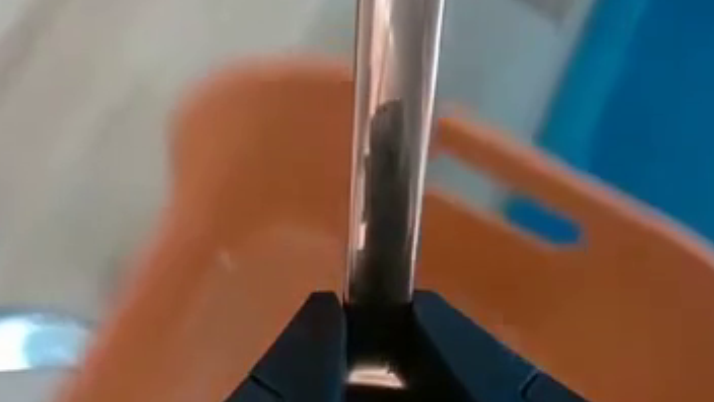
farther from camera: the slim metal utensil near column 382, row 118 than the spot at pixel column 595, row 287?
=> no
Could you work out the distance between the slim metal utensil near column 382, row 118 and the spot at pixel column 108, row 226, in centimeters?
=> 13.6cm
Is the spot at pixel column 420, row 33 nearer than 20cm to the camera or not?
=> yes
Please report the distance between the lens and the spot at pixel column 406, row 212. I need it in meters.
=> 0.093m
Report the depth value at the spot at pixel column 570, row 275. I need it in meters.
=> 0.175m
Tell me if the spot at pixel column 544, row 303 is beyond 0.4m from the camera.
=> no
